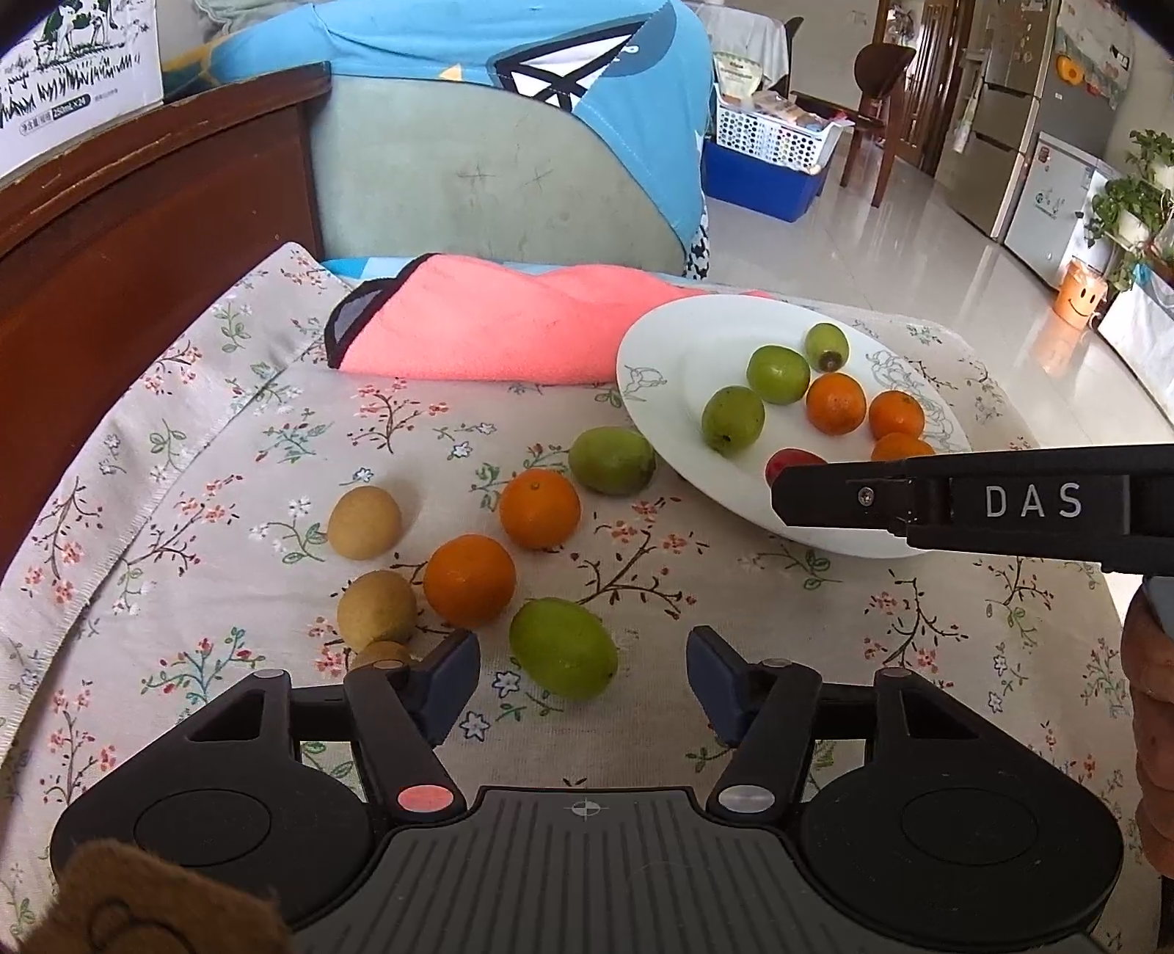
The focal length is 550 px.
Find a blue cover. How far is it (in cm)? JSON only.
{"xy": [629, 67], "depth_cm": 29.0}
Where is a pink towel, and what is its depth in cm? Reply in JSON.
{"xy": [454, 316], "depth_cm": 28.1}
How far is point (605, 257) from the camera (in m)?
0.408
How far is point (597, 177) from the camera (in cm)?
35.8
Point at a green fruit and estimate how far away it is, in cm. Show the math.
Position in the image: (560, 643)
Endpoints: (522, 606), (604, 688)
Apparent span = √((604 − 522)² + (688 − 606)²) = 116 px
Physical span ≈ 3.6 cm
Depth = focal length × physical span / apparent span = 550 × 3.6 / 116 = 17.1 cm
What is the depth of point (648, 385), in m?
0.261
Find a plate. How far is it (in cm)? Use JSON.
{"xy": [687, 349], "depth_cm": 29.5}
